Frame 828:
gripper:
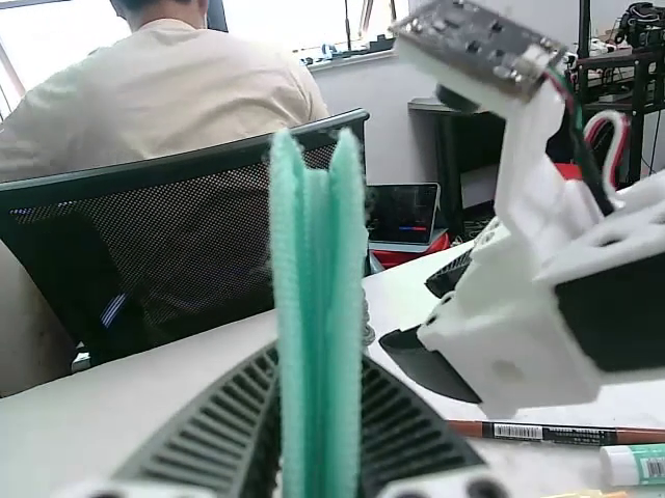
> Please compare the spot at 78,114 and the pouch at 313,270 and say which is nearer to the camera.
pouch at 313,270
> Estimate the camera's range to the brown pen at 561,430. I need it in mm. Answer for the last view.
273
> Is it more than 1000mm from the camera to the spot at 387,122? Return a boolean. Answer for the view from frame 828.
True
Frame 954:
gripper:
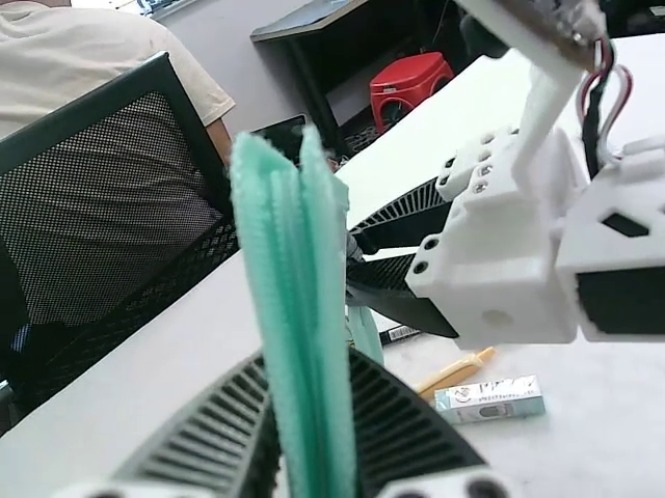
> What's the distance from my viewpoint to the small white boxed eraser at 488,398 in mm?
266
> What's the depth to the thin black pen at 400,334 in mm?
346
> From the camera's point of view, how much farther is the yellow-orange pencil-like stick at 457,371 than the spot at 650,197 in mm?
180
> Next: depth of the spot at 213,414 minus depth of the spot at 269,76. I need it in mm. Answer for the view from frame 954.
-2266
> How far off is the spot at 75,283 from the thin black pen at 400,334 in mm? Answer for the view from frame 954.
580
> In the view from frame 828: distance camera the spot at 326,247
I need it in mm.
99
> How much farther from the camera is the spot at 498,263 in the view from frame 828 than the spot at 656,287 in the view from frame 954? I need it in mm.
32
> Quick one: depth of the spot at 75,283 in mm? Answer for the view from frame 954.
720
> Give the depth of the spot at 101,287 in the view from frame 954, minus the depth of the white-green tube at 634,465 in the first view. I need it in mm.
520
